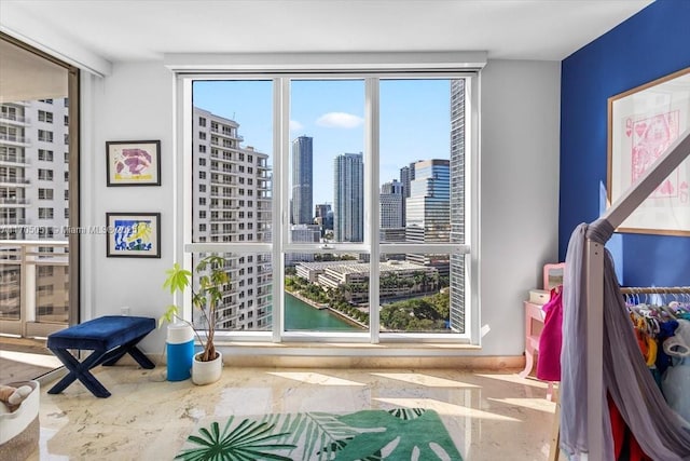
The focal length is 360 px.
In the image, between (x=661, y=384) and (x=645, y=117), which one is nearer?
(x=661, y=384)

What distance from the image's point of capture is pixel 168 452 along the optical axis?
1.98 metres

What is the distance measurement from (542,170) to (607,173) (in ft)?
1.87

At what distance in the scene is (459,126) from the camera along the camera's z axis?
125 inches

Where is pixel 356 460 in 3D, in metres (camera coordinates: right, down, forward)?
(0.06, 1.22, 1.91)

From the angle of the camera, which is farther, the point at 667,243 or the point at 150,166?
the point at 150,166

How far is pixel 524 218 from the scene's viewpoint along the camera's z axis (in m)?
3.04

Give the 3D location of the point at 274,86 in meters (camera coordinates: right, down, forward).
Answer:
(-0.62, -1.25, 3.16)

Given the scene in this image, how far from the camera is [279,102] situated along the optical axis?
3156 mm

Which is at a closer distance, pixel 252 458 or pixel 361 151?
pixel 252 458

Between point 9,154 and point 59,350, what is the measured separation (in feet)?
4.63

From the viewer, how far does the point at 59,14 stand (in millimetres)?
2369

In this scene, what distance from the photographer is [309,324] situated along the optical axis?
3.26 m

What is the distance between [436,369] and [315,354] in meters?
1.03

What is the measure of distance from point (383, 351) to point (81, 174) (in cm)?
297

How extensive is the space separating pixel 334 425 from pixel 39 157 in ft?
9.54

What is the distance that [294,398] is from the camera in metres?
2.57

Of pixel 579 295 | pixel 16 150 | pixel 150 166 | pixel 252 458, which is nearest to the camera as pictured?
pixel 579 295

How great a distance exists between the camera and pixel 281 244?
3.19 m

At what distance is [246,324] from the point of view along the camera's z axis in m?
3.27

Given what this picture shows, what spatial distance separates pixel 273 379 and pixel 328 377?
1.44ft

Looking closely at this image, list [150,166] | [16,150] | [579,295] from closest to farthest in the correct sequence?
1. [579,295]
2. [16,150]
3. [150,166]

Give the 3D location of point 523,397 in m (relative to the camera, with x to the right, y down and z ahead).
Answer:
(1.28, 1.20, 2.60)
